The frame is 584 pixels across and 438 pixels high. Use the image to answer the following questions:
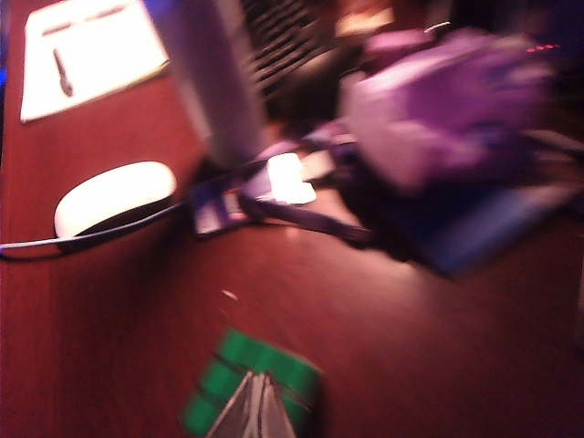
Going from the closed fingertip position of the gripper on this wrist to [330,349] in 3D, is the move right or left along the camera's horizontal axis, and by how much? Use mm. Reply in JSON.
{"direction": "right", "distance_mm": 32}

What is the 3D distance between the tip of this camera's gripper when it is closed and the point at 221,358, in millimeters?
148

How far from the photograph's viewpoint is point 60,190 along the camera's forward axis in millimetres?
426

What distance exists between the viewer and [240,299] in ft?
1.054

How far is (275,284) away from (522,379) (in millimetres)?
177

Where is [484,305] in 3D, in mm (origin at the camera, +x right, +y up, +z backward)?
(131, -61, -292)

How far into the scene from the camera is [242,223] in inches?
14.41

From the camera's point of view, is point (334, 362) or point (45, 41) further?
point (45, 41)

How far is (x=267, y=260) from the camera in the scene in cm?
34.1

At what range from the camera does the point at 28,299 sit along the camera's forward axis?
1.142ft

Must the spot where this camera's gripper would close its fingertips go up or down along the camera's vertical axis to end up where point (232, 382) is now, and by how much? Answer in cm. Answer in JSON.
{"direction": "down", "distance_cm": 5.1}

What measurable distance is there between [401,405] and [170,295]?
19.0cm

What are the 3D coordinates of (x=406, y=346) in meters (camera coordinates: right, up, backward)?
(0.074, -0.087, -0.281)

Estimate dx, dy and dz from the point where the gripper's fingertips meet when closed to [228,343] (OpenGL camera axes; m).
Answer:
(-0.031, -0.035, -0.143)

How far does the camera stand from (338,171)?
37.5cm

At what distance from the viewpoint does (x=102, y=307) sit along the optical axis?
0.334 m

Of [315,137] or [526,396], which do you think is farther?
[315,137]

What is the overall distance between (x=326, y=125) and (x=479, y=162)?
156 millimetres

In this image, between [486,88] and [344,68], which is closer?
[486,88]

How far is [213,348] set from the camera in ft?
0.981

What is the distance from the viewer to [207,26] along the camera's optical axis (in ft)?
0.974

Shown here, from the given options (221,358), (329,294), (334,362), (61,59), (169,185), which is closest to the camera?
(221,358)

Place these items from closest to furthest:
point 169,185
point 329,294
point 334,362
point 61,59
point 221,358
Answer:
point 221,358 < point 334,362 < point 329,294 < point 169,185 < point 61,59

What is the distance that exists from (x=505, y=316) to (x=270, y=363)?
0.168 m

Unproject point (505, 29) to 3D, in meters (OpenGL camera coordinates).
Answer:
(0.223, 0.201, -0.445)

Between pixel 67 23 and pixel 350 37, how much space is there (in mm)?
462
